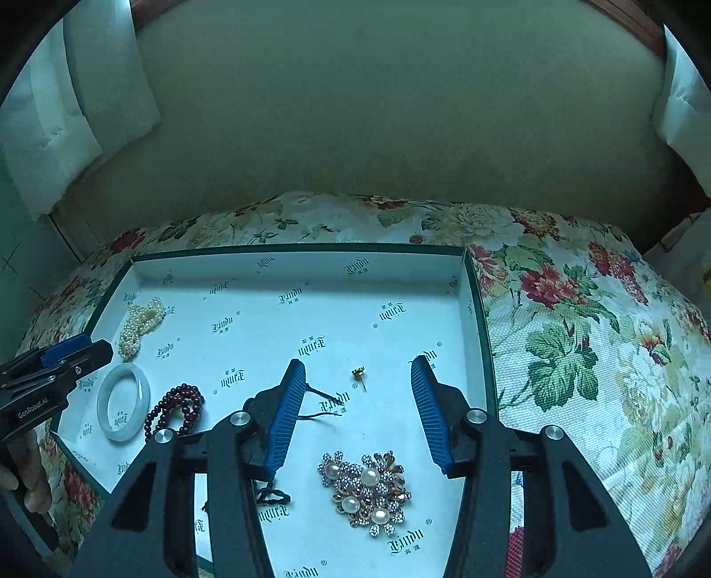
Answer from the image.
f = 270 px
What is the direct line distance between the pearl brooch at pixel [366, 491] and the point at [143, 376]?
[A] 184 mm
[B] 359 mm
[A] 184 mm
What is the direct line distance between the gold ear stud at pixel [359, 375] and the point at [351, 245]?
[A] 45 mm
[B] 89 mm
[B] 89 mm
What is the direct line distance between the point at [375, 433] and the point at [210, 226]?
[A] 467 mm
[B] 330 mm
[B] 330 mm
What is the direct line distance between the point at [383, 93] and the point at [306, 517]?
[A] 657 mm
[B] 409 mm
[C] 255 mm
[B] 409 mm
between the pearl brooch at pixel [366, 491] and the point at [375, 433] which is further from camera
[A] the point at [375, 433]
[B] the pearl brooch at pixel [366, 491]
[A] the point at [375, 433]
